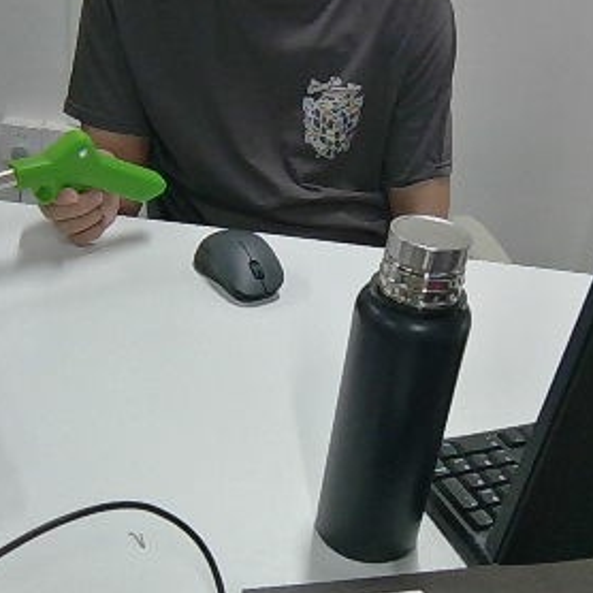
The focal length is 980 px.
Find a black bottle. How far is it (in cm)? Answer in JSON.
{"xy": [410, 331], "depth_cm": 56.1}
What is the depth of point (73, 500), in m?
0.653
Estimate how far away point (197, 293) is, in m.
0.915
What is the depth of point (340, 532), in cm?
64.4
